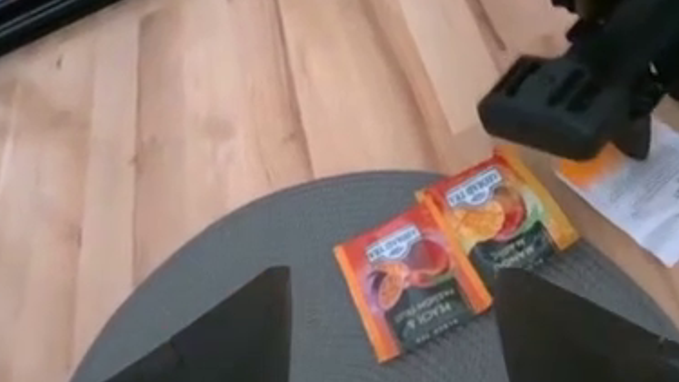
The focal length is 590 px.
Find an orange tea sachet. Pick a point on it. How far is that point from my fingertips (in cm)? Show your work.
Where the fingertips would meet: pixel (401, 291), depth ≈ 10.9 cm
Orange tea sachet: pixel (419, 294), depth ≈ 31.2 cm
Forward = object depth - fingertip depth = 31.2 - 10.9 = 20.3 cm
Right of the fingertips ≈ 2.9 cm
Down from the fingertips ≈ 3.6 cm
Straight-line distance = √(forward² + right² + down²) = √(20.3² + 2.9² + 3.6²) = 20.8 cm
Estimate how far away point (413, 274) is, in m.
0.318
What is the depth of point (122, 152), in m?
0.463
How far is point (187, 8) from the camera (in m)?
0.535
